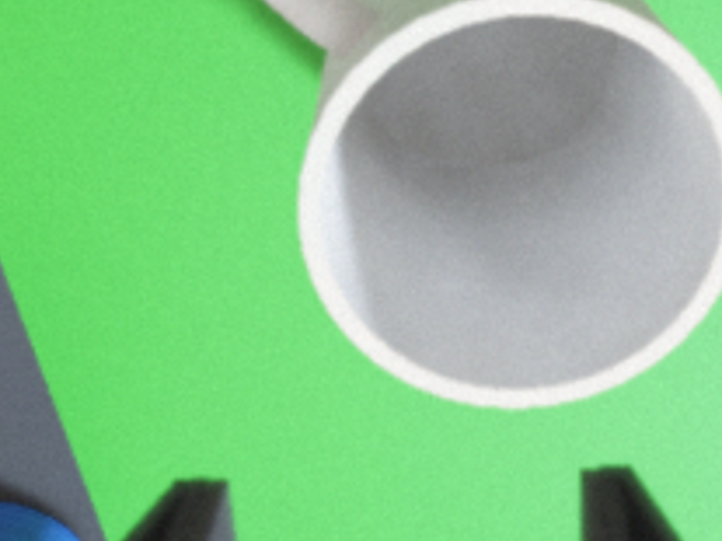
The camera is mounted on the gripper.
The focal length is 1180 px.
What is the depth value of the mug at 490,137?
Options: 149 mm | 292 mm
292 mm
What is the distance between the camera and the spot at 350,403?
Options: 1687 mm | 981 mm | 570 mm | 332 mm
332 mm
Which has the larger depth value, the spot at 497,225 or the spot at 584,375?
Options: the spot at 497,225 | the spot at 584,375
the spot at 497,225
Let me know the depth of the spot at 472,54.
Options: 988 mm | 283 mm | 1849 mm | 529 mm
283 mm
Give me the range from the camera to the spot at 50,169.
Options: 1026 mm | 558 mm | 304 mm
304 mm
If I'm looking through this camera, how far away is the spot at 242,228?
Options: 309 mm | 181 mm
309 mm
Give the 3D distance separating the spot at 50,169 and the mug at 490,137.
Options: 108 mm | 203 mm
108 mm
From the camera, how far is the spot at 573,469?
Options: 168 mm | 41 mm | 340 mm | 83 mm
340 mm
